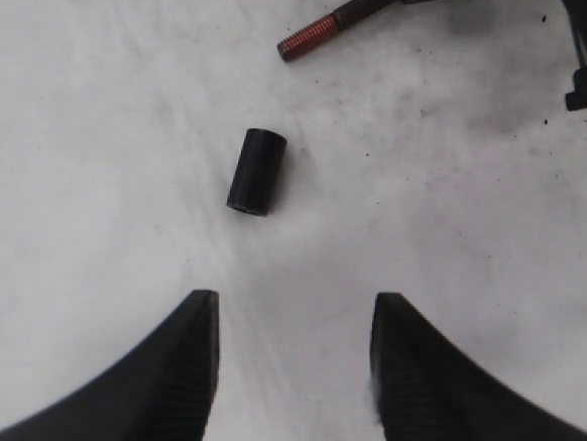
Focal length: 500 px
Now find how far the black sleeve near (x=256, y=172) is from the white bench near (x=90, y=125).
Estimated: 7.7 cm.
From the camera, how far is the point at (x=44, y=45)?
It's 21.4 cm away.
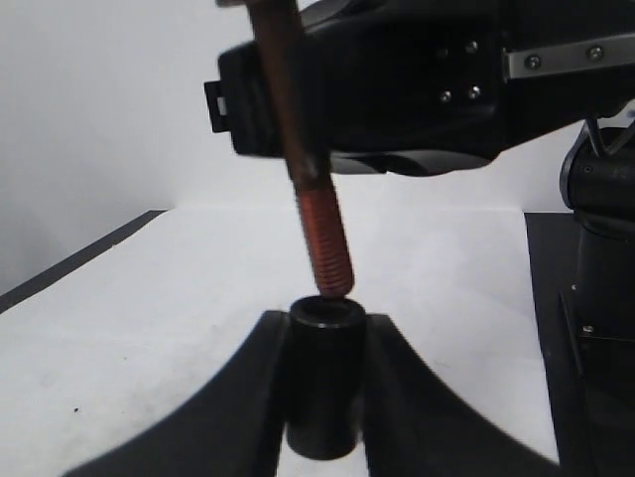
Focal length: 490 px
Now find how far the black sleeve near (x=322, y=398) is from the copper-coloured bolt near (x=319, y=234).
Estimated: 3.6 cm.
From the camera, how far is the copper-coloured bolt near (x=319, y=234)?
It's 11.0 cm away.
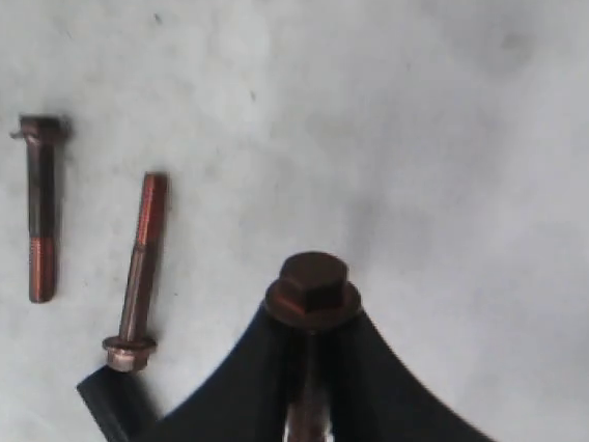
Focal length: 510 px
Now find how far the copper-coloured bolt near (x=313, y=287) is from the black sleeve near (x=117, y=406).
Estimated: 13.7 cm.
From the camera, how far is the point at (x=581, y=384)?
It's 16.9 cm away.
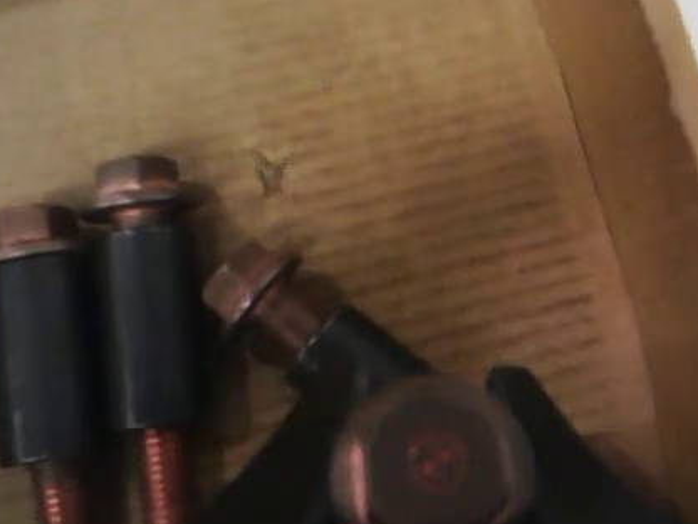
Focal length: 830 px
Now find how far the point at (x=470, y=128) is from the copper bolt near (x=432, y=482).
Estimated: 10.3 cm.
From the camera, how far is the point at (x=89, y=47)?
It's 17.4 cm away.
